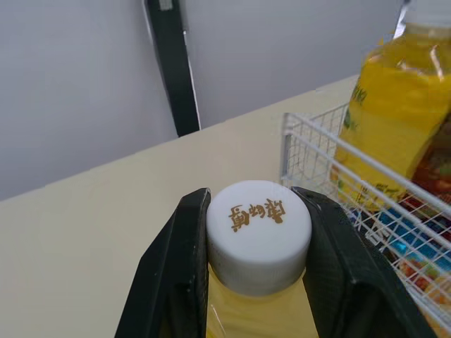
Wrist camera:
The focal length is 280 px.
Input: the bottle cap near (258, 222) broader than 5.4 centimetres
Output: no
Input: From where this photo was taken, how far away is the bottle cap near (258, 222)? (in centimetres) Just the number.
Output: 7.7
